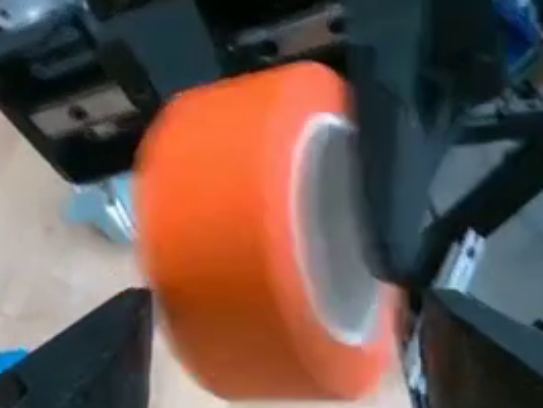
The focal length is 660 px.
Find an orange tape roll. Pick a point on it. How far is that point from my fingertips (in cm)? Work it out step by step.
Where the fingertips would meet: pixel (281, 308), depth ≈ 11.0 cm
Orange tape roll: pixel (276, 300), depth ≈ 10.0 cm
Ahead = object depth − fingertip depth = 10.0 − 11.0 = -1.0 cm
Right of the fingertips ≈ -0.2 cm
Down from the fingertips ≈ -0.3 cm
Distance = √(ahead² + right² + down²) = √((-1.0)² + (-0.2)² + (-0.3)²) = 1.1 cm
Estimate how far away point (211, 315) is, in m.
0.105
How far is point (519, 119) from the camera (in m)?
0.542
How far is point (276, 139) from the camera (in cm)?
10.4
